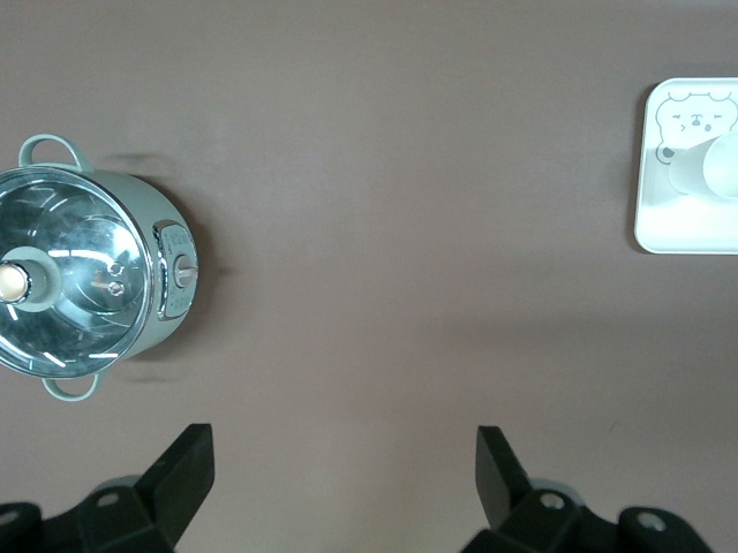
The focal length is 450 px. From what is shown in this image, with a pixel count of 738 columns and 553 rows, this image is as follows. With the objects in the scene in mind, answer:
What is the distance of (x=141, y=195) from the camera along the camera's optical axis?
21.06 inches

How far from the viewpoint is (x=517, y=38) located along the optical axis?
56.8cm

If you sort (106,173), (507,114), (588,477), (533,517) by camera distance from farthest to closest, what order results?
(588,477) > (507,114) > (106,173) > (533,517)

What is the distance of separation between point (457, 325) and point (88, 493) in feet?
2.04

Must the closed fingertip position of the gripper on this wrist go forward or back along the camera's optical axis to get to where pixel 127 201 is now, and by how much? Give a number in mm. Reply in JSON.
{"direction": "forward", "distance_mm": 337}

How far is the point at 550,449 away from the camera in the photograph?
2.111 ft

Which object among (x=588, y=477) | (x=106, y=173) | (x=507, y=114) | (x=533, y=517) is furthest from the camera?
(x=588, y=477)

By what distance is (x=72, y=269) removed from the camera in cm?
53.8

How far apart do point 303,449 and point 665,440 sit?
0.52 metres

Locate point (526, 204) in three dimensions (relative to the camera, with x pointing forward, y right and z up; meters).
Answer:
(0.597, 0.206, 0.103)

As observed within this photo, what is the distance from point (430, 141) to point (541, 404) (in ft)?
1.31

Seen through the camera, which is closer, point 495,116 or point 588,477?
point 495,116

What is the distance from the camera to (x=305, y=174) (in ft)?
1.98

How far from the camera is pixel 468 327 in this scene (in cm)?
62.4

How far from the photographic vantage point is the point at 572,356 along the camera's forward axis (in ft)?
2.04

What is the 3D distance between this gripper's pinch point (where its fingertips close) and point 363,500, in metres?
0.57

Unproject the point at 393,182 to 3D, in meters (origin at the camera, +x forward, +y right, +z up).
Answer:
(0.600, 0.028, 0.133)

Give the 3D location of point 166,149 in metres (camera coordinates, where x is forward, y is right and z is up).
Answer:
(0.607, -0.281, 0.181)

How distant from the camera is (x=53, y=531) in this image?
4.06 inches

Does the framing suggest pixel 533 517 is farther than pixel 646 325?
No

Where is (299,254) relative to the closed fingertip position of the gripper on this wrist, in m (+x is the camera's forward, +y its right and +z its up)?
(0.455, -0.091, 0.100)

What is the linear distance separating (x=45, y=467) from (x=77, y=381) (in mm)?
157

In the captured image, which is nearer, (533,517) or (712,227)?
(533,517)

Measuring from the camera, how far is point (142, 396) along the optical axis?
0.66 m

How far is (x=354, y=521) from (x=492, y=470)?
0.63 m

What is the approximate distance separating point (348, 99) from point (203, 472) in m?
0.54

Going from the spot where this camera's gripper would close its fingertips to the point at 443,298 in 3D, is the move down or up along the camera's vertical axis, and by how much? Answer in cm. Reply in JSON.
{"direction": "up", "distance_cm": 3.8}
